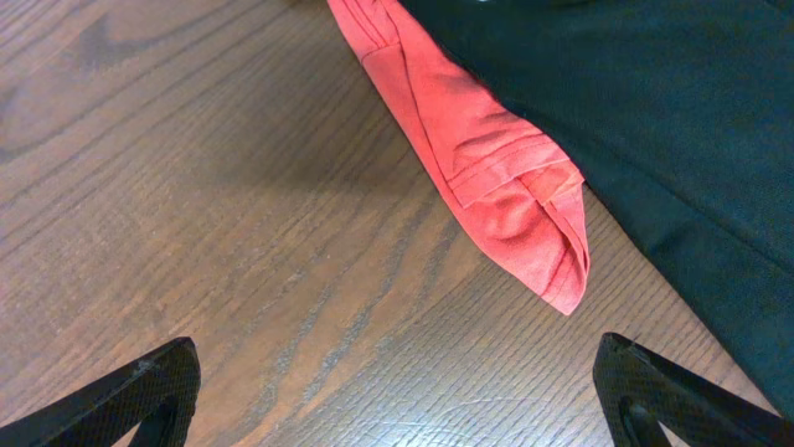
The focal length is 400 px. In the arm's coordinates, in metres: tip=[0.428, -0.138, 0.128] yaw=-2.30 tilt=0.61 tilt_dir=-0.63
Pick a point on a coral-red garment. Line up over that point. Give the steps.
Coral-red garment: at (503, 173)
Going straight down, the gripper lands at: (411, 325)
Error right in the picture ≈ 0.050 m
Error up in the picture ≈ 0.081 m
Picture right, in the arm's axes = (cos(yaw), sin(yaw)) = (cos(-2.30), sin(-2.30)) = (-0.666, -0.746)
Picture up, in the arm's axes = (-sin(yaw), cos(yaw)) = (0.746, -0.666)
Move = error right × picture right + error up × picture up = 0.050 × (-0.666, -0.746) + 0.081 × (0.746, -0.666) = (0.027, -0.091) m
New position = tip + move = (0.428, -0.138) + (0.027, -0.091) = (0.455, -0.229) m
Distance to move = √(0.027² + (-0.091)²) = 0.095 m
Already lined up (within 0.02 m)? 0.095 ≥ 0.02, so no
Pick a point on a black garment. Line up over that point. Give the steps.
Black garment: at (651, 80)
Going straight down, the gripper lands at: (411, 325)
Error right in the picture ≈ 0.138 m
Error up in the picture ≈ 0.137 m
Picture right, in the arm's axes = (cos(yaw), sin(yaw)) = (cos(-2.30), sin(-2.30)) = (-0.666, -0.746)
Picture up, in the arm's axes = (-sin(yaw), cos(yaw)) = (0.746, -0.666)
Move = error right × picture right + error up × picture up = 0.138 × (-0.666, -0.746) + 0.137 × (0.746, -0.666) = (0.010, -0.194) m
New position = tip + move = (0.428, -0.138) + (0.010, -0.194) = (0.438, -0.332) m
Distance to move = √(0.010² + (-0.194)²) = 0.194 m
Already lined up (within 0.02 m)? 0.194 ≥ 0.02, so no
